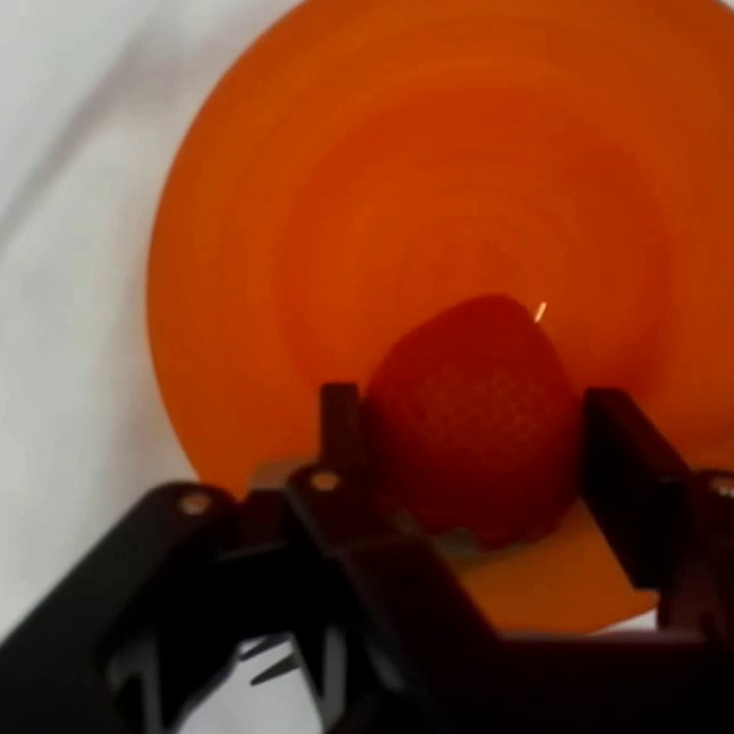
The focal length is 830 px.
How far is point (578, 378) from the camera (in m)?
0.174
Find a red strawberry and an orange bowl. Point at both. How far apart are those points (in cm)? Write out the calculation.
Red strawberry: at (471, 404), depth: about 15.0 cm
Orange bowl: at (512, 123), depth: about 16.7 cm
Gap in the image plane: about 5.7 cm
Depth gap = 16.7 - 15.0 = 1.7 cm
Straight-line distance = sqrt(gap in the image plane^2 + depth gap^2) = sqrt(5.7^2 + 1.7^2) = 5.9 cm
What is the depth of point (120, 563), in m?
0.102
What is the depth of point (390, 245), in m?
0.176
